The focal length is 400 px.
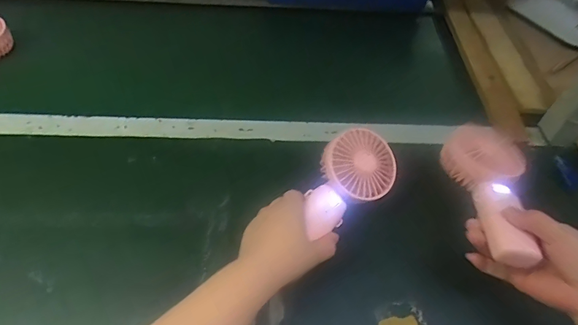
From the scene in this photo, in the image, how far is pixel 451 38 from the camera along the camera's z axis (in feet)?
2.53

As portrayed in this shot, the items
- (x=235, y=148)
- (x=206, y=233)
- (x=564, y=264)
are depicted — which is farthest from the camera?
(x=235, y=148)

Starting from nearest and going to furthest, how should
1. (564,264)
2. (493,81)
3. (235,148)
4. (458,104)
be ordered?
(564,264)
(235,148)
(493,81)
(458,104)

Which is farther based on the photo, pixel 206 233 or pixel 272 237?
pixel 206 233

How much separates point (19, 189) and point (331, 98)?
26.82 inches

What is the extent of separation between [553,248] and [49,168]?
594mm

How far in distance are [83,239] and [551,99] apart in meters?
0.71

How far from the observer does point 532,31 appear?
27.54 inches

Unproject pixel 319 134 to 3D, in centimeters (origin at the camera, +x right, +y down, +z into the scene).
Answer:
(4.7, -4.3, 61.1)

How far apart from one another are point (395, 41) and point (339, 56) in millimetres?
129

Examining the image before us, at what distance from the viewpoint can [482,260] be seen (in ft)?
1.33

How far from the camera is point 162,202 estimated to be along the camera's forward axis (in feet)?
1.69

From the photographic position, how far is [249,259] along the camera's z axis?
39.6 centimetres

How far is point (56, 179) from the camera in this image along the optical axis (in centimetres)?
52.7

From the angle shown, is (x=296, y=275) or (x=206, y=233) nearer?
(x=296, y=275)

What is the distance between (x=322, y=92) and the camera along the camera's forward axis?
3.236 ft

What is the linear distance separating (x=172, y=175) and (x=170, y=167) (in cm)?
1.4

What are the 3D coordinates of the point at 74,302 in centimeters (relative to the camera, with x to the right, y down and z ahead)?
(-23.1, 15.1, 43.1)

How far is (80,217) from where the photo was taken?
0.50 m

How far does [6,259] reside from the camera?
1.492 feet

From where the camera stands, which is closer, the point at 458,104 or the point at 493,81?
the point at 493,81

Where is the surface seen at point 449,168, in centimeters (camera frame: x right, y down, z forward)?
(19.2, 0.8, 47.8)

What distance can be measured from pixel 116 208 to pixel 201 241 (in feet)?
0.42
